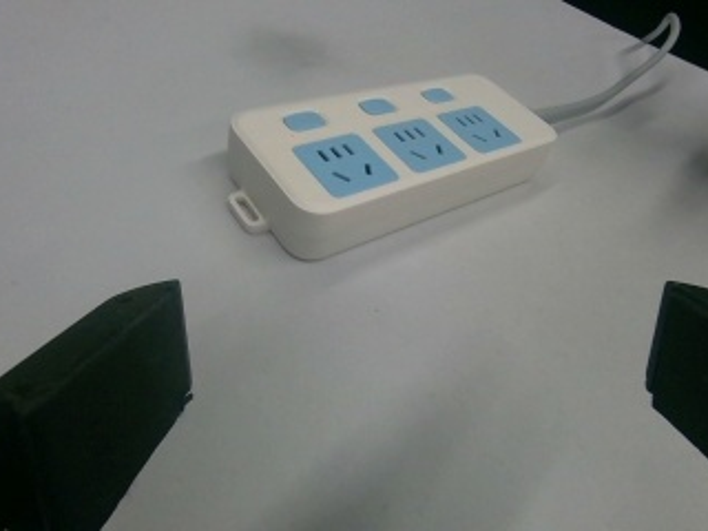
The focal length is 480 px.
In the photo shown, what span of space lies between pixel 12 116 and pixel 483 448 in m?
0.247

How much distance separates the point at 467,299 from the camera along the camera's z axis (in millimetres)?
205

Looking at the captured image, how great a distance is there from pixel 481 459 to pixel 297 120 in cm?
15.9

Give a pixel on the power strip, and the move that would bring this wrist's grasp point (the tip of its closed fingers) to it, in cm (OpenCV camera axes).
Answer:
(392, 160), offset (0.3, -5.4, 9.9)

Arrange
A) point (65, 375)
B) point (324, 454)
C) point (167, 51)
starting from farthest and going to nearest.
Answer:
1. point (167, 51)
2. point (324, 454)
3. point (65, 375)

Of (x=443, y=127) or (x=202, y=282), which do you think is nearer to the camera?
(x=202, y=282)

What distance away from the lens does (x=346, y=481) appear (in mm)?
147

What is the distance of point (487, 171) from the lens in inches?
9.13

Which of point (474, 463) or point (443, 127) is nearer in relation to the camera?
point (474, 463)

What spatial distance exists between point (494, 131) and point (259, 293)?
14.8cm

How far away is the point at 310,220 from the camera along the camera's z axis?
0.600 ft

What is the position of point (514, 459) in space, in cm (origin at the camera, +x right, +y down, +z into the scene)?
(5.5, 6.6, 16.2)

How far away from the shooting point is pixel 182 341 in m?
0.088

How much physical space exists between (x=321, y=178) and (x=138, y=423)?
0.445 ft

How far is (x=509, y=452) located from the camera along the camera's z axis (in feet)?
0.534

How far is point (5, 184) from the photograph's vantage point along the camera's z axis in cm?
19.8

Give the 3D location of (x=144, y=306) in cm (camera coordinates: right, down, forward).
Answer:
(-3.4, 0.7, 7.9)

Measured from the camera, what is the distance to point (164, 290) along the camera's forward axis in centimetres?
8.5
